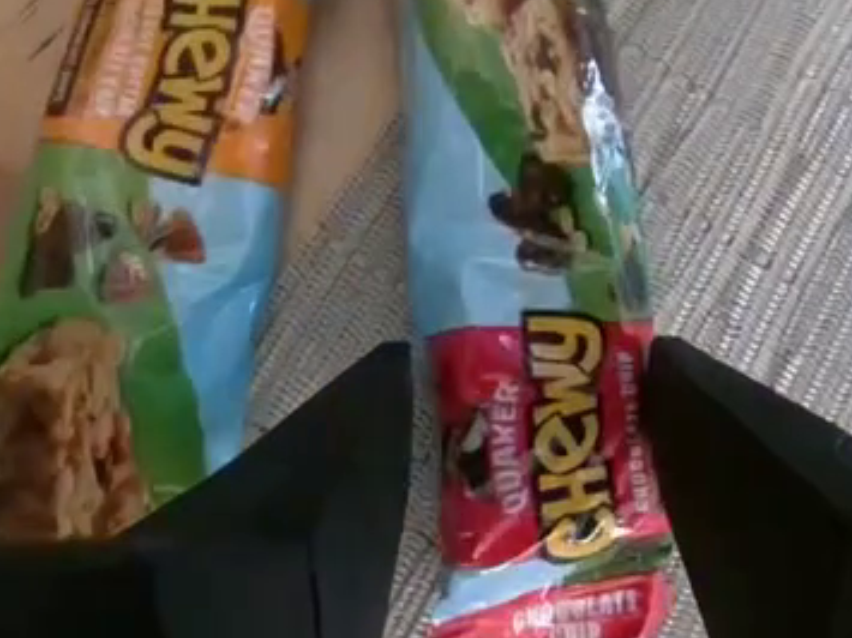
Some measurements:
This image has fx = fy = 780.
Using only one horizontal arrow key, which one, right or left, walks a crosshair from the orange-ended bar located at column 142, row 212 onto the red-ended Chewy bar located at column 519, row 212?
right
If the gripper sweeps from the far right of the camera view to the far left, does it pass the orange-ended bar located at column 142, row 212 before or after passing its current position?
after
